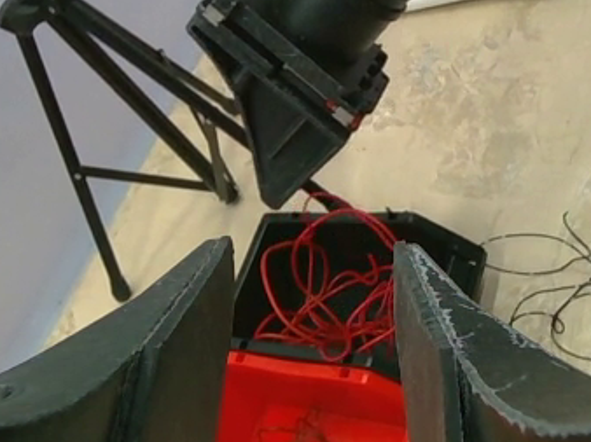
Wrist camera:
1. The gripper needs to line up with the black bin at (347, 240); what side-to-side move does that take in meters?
0.008 m to the right
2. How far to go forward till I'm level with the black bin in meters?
0.226 m
